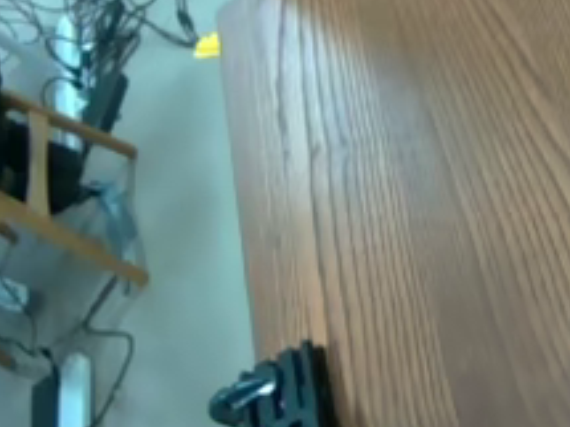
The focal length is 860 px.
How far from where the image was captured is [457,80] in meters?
0.611

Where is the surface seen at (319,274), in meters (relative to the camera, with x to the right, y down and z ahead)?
(0.026, 0.044, 0.617)

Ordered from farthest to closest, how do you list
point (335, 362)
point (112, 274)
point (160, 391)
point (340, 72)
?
point (112, 274) > point (160, 391) > point (340, 72) > point (335, 362)

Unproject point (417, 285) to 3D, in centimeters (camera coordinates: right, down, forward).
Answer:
(8.7, 4.7, 55.5)

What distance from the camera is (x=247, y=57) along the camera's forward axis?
79.2 centimetres

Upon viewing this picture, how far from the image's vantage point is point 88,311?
7.718ft

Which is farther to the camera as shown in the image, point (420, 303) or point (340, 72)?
point (340, 72)

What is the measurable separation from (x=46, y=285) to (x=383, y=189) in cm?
206.1

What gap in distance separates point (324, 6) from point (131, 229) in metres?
1.724

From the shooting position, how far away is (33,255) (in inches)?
103.54

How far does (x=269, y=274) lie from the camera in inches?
25.61

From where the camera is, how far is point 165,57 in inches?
105.82

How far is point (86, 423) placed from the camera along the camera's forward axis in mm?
2098

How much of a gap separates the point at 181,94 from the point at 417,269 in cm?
205.2

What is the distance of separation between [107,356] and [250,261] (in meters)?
1.631

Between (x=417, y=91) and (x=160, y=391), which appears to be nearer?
(x=417, y=91)

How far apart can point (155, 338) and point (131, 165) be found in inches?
24.07

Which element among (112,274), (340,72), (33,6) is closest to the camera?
(340,72)

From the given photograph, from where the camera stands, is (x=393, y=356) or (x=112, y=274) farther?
(x=112, y=274)

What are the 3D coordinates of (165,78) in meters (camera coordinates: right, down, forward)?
(-0.336, -0.393, 2.635)

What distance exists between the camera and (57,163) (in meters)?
2.417

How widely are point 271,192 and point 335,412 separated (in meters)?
0.203

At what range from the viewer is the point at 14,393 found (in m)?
2.327
